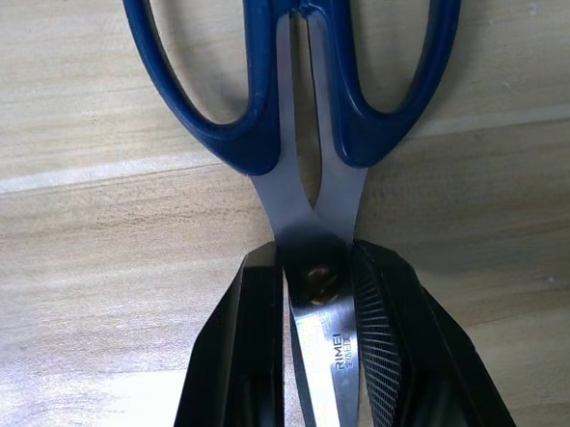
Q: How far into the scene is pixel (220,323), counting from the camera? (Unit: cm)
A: 7.0 cm
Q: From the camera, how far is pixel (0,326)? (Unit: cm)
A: 11.5 cm
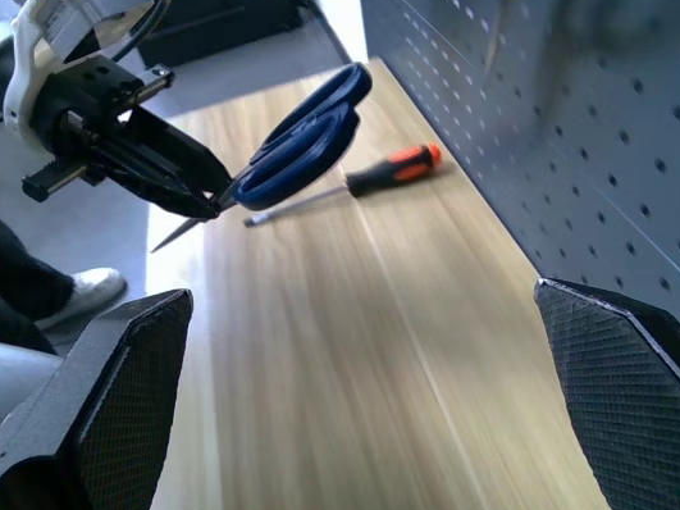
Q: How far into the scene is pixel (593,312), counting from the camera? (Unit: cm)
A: 8.5 cm
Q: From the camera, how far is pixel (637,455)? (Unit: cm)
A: 7.4 cm
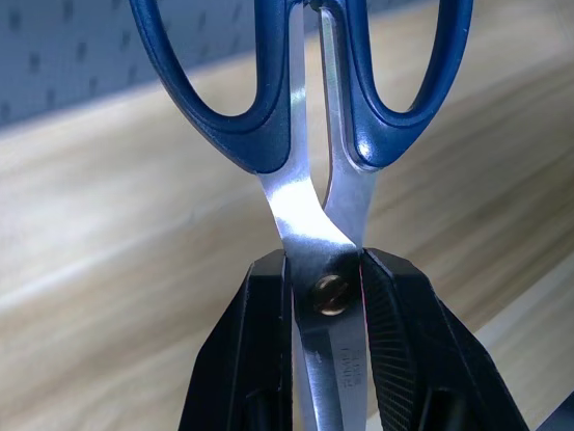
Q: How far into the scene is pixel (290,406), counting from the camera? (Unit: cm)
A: 6.4 cm
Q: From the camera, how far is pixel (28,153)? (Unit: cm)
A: 22.3 cm
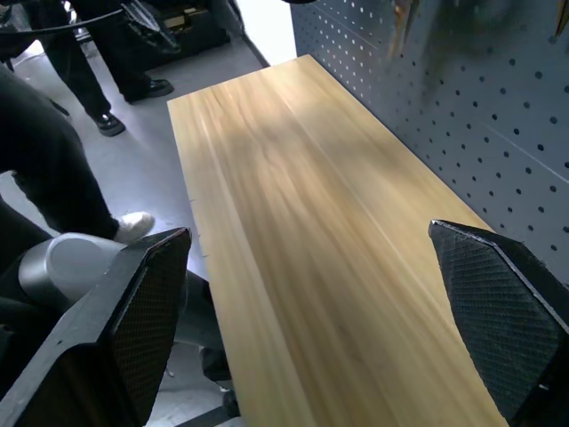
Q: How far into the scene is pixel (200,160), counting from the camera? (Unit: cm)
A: 51.2 cm
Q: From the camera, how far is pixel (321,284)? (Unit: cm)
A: 34.5 cm
